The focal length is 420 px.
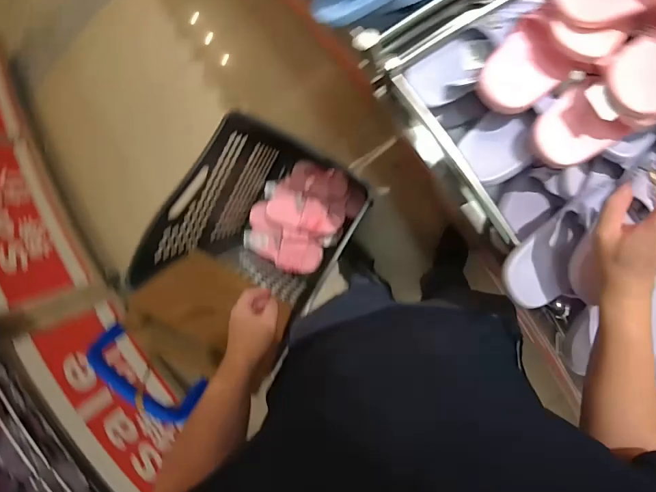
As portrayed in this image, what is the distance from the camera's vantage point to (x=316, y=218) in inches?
47.10

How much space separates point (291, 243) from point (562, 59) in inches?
38.87

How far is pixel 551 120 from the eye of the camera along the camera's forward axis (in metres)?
0.42

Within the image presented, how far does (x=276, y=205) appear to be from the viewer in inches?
49.21

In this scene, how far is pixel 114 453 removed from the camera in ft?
3.44

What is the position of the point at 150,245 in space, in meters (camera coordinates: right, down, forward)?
(-0.395, -0.004, 0.878)

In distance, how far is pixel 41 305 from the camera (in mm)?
1158

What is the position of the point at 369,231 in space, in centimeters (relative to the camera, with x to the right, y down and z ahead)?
(14.5, -5.0, 146.7)

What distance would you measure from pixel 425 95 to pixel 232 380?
0.44m

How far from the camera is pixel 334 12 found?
46.1 cm

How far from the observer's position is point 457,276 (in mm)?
1208

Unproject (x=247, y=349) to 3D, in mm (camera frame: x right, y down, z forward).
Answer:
(-109, 135, 540)

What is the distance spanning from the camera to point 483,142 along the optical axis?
0.50 meters

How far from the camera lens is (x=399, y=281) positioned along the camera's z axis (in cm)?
133.4

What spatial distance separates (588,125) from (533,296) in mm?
217

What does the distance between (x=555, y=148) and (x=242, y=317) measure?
0.46m

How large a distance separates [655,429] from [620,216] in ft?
0.75
